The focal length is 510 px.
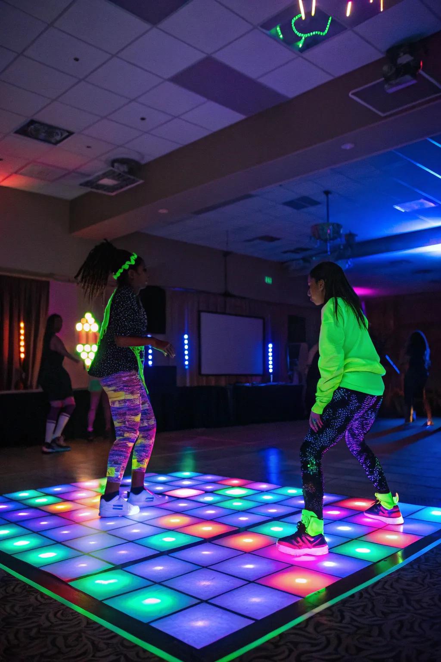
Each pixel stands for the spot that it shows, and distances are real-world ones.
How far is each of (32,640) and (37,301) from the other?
19.6 ft

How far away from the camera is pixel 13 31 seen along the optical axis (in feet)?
12.2

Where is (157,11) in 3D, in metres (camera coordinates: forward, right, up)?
(3.54, -0.44, 2.20)

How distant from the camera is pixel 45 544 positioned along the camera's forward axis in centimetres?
239

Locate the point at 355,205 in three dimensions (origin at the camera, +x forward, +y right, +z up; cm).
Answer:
(742, 196, 182)

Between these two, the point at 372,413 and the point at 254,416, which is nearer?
the point at 372,413

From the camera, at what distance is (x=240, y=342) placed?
1006 cm

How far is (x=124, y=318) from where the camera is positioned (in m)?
2.86

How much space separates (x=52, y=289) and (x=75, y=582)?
226 inches

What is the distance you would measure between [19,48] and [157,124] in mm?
1546

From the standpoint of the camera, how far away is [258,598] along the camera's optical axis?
5.80 feet

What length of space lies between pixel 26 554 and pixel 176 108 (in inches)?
160

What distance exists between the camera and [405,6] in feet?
11.5

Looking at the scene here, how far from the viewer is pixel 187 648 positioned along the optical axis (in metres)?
1.44

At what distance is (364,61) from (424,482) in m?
3.32

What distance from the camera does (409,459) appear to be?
189 inches

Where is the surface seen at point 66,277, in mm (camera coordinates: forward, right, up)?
(7289, -2184, 757)

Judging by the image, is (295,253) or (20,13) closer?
(20,13)

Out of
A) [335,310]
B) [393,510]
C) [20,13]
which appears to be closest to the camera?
[335,310]

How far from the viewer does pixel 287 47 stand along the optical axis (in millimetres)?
3953

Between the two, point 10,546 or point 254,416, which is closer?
point 10,546

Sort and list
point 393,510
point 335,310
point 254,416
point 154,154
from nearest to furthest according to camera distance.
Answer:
1. point 335,310
2. point 393,510
3. point 154,154
4. point 254,416

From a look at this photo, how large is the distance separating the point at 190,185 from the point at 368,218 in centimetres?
360
